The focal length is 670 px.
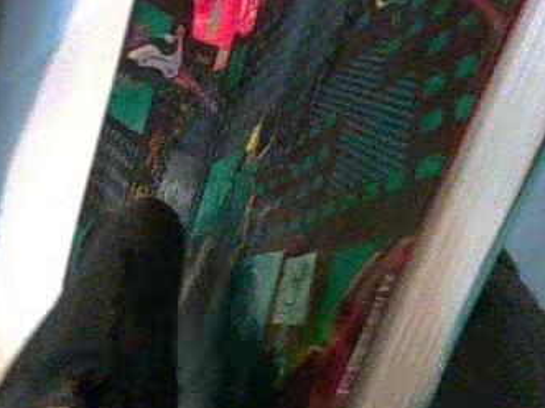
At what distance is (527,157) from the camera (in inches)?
2.43

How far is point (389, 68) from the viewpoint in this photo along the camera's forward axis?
0.249ft

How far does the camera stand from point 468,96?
6.3 cm

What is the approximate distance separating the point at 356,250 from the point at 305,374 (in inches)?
0.56

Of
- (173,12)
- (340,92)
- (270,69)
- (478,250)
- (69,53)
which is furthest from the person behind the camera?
(69,53)

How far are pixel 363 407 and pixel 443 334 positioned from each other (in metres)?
0.010

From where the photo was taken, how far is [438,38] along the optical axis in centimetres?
6.9

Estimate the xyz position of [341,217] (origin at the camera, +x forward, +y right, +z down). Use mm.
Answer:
(76, 8, 2)

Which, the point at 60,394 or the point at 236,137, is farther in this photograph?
the point at 236,137

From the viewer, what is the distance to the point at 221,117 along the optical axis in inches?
5.17

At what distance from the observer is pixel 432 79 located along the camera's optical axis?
0.224ft

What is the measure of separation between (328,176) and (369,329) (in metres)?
0.023

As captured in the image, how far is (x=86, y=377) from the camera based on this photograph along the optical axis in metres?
0.064

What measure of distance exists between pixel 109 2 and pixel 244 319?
128mm

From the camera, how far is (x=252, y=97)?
120 mm

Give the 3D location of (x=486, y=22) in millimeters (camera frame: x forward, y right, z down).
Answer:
(64, 20, -17)

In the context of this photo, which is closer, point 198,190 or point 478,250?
point 478,250

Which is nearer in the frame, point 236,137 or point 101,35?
point 236,137

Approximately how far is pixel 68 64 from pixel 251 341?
5.61 inches

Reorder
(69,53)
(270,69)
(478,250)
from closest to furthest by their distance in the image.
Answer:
1. (478,250)
2. (270,69)
3. (69,53)

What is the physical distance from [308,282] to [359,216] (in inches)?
0.41

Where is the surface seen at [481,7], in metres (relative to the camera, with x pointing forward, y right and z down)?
(0.065, 0.020, -0.019)

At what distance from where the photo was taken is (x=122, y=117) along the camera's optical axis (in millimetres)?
175
